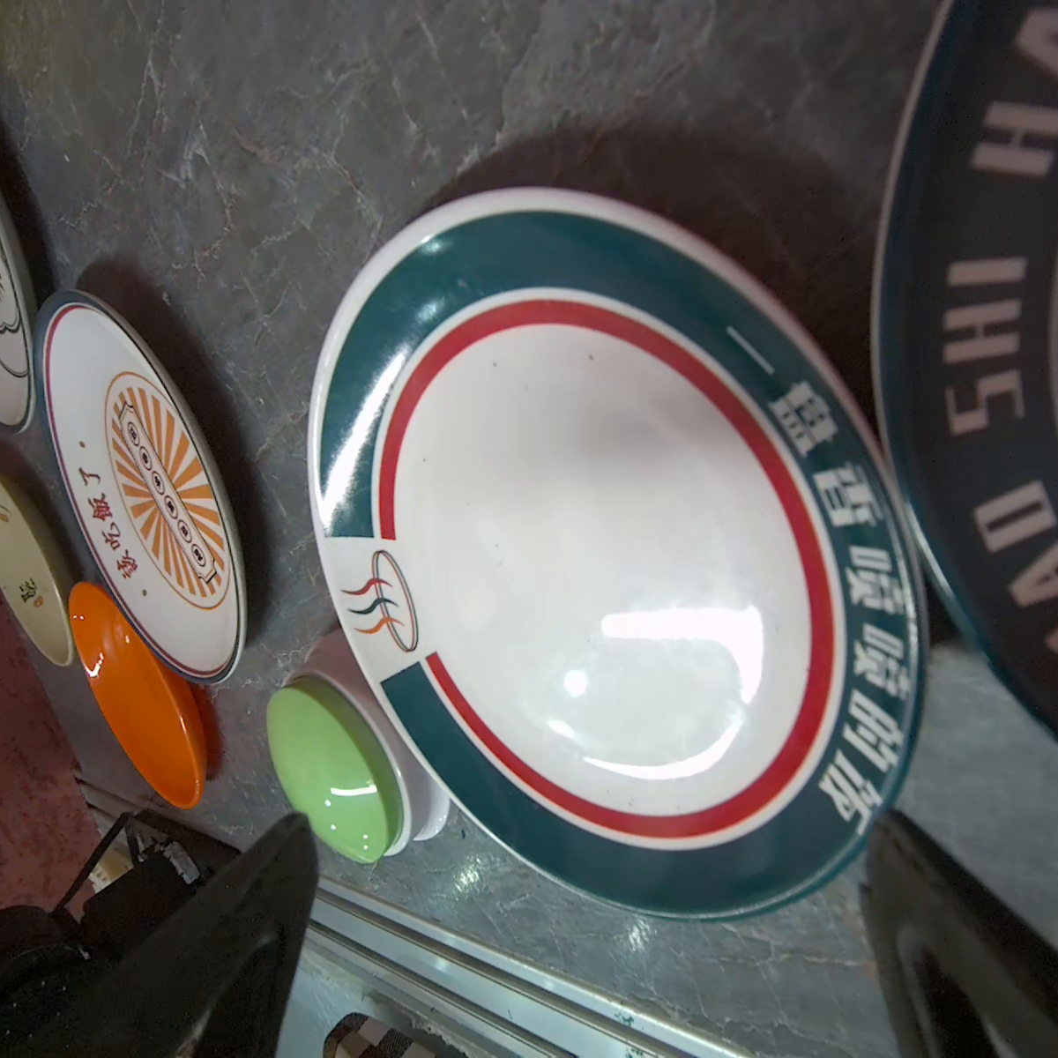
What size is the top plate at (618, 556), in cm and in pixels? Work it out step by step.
Physical size ≈ 16.9 cm
Edge pixels: (486, 195), (744, 912)
Size in the image = sqrt((744 - 486)^2 + (912 - 195)^2) = 762 px
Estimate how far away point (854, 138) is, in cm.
10.5
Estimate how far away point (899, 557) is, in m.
0.105
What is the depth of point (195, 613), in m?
0.310
